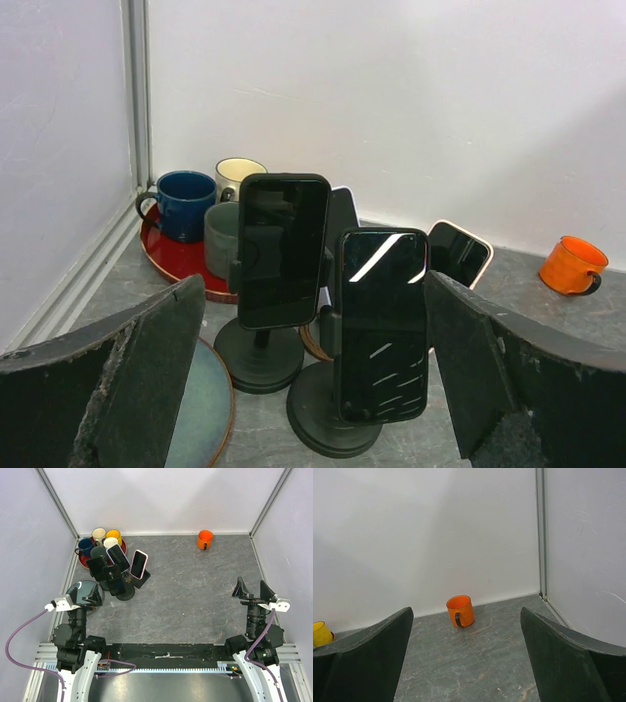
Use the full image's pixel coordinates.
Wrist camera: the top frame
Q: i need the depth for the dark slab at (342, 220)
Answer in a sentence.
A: Seen from the camera, the dark slab at (342, 220) lies at a depth of 0.470 metres.
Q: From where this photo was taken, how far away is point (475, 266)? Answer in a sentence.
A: The camera depth at point (475, 266) is 0.424 metres.
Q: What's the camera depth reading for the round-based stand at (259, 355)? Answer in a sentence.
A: The camera sees the round-based stand at (259, 355) at a depth of 0.454 metres.
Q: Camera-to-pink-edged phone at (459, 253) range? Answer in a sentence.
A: Looking through the camera, the pink-edged phone at (459, 253) is about 0.433 metres away.
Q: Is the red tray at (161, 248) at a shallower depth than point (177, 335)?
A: no
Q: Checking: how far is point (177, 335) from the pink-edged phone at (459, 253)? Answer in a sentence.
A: In the real scene, point (177, 335) and the pink-edged phone at (459, 253) are separated by 0.373 metres, point to point.
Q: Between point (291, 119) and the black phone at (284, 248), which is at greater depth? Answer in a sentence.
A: Of point (291, 119) and the black phone at (284, 248), the more distant from the viewpoint is point (291, 119).
